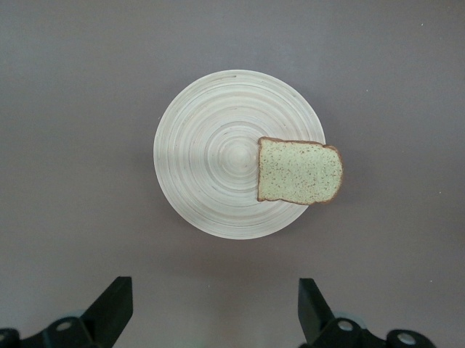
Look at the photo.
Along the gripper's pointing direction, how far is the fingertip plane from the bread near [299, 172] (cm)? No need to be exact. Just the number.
32
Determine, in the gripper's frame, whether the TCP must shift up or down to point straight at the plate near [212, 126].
up
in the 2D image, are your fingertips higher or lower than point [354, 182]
lower
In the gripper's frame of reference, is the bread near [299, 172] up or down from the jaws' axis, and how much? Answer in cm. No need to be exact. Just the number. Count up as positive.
4
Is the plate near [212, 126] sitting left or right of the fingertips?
left
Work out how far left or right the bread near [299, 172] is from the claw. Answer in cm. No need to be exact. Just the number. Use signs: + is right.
12
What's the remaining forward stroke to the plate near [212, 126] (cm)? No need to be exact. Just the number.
34
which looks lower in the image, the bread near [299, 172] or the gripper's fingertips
the gripper's fingertips
